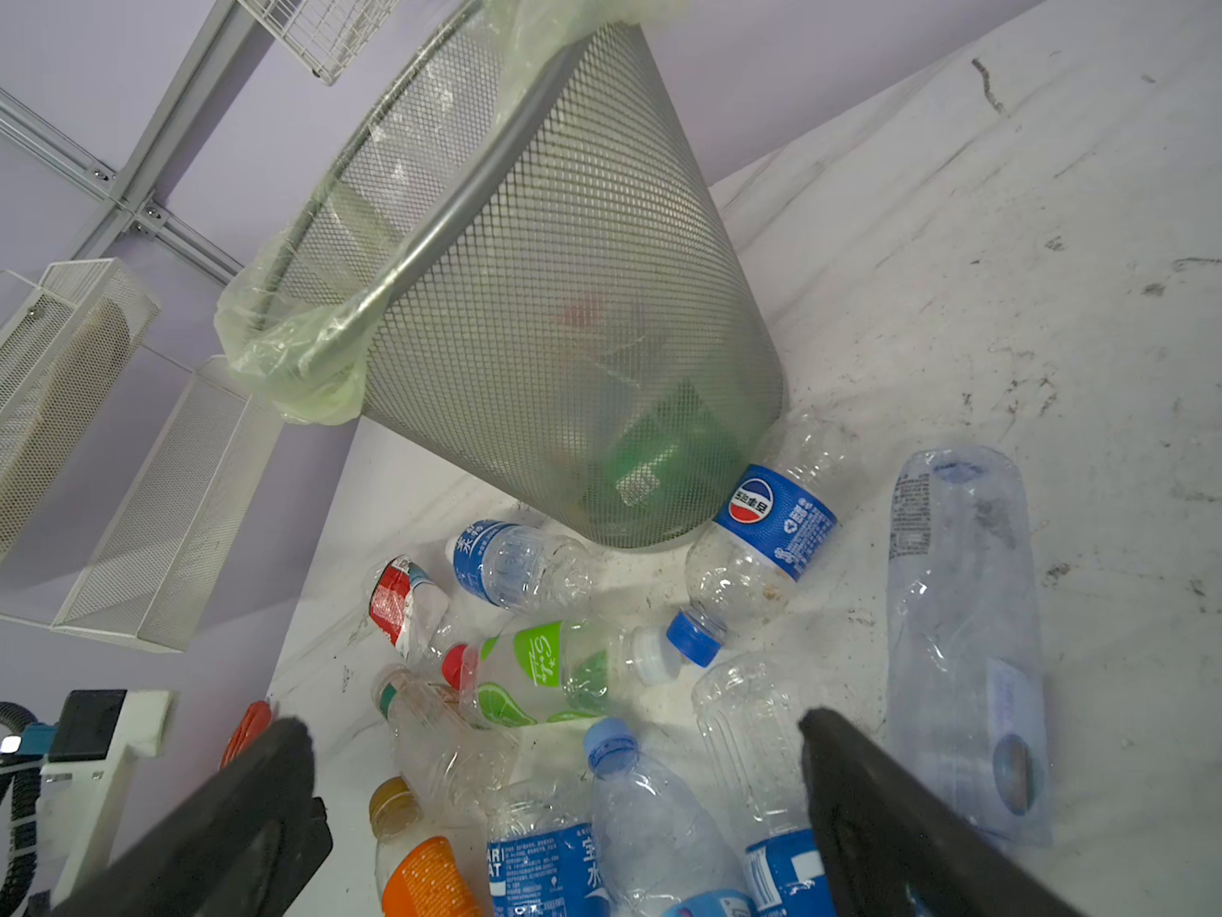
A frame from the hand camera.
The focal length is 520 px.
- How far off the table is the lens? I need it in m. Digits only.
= 0.336
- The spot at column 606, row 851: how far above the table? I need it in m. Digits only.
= 0.028
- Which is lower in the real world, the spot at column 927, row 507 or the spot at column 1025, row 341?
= spot at column 1025, row 341
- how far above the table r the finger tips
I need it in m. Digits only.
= 0.253
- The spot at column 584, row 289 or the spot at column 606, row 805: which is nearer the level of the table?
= spot at column 606, row 805
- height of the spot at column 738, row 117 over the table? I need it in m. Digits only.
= 0.039
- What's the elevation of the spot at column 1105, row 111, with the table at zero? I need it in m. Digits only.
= 0.000
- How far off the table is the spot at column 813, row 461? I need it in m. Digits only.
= 0.049
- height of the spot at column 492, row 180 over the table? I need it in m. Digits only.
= 0.278
